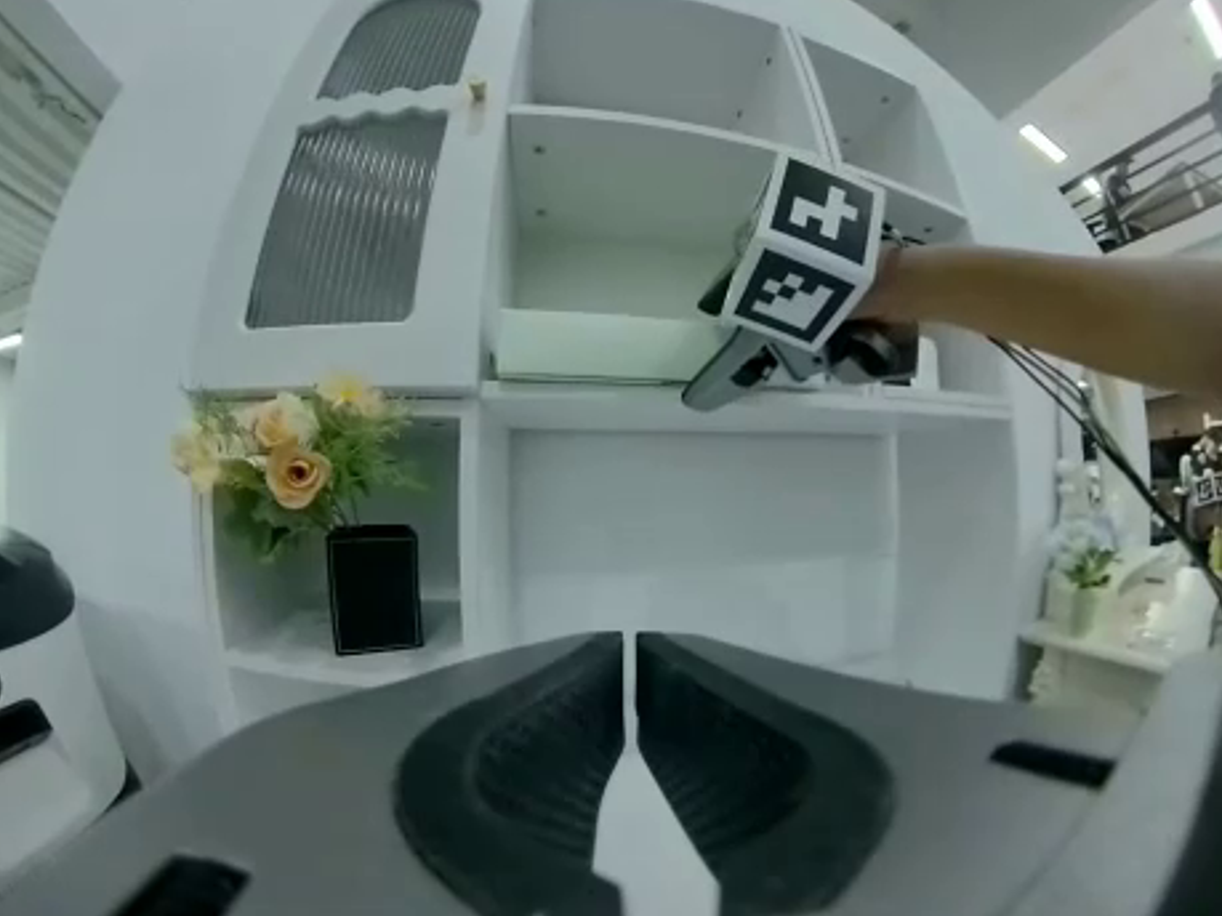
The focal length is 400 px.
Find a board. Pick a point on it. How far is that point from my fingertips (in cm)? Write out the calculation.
Where the fingertips would meet: pixel (648, 613), depth ≈ 11.0 cm
Board: pixel (579, 344), depth ≈ 33.6 cm
Ahead = object depth − fingertip depth = 33.6 − 11.0 = 22.6 cm
Right of the fingertips ≈ -4.3 cm
Down from the fingertips ≈ -12.5 cm
Straight-line distance = √(ahead² + right² + down²) = √(22.6² + (-4.3)² + (-12.5)²) = 26.2 cm
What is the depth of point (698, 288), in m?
0.63
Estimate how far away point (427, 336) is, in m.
0.31
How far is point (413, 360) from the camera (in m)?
0.31
